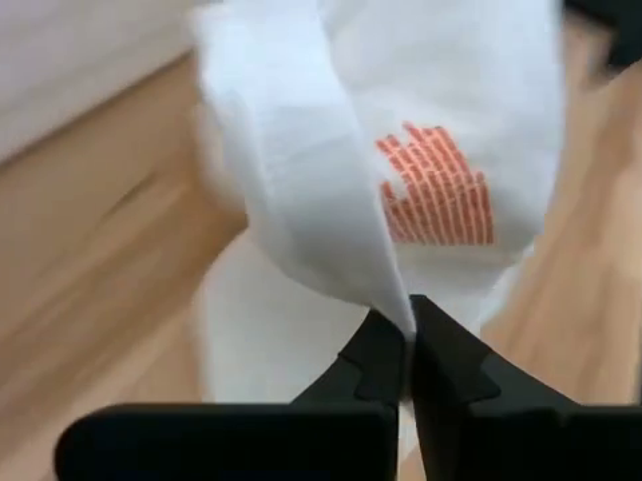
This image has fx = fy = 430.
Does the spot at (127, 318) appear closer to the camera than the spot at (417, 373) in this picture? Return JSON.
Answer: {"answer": false}
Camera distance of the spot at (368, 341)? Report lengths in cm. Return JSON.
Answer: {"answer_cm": 7.8}
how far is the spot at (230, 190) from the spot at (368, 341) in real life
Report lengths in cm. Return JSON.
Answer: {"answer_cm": 14.5}
